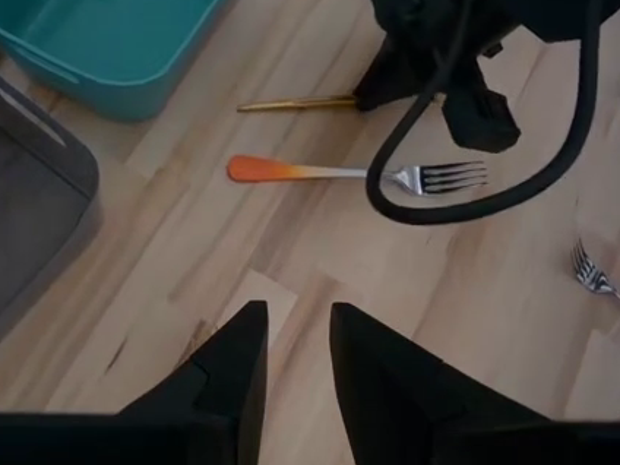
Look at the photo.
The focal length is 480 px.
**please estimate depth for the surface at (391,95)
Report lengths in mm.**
It's roughly 386 millimeters from the lens.

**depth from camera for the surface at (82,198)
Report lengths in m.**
Looks like 0.325 meters.

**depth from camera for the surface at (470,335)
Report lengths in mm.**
Somewhere near 384 millimeters.

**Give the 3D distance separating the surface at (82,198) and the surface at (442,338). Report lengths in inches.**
Just about 11.4 inches.

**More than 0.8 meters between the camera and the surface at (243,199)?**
No.

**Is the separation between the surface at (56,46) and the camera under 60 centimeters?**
Yes.

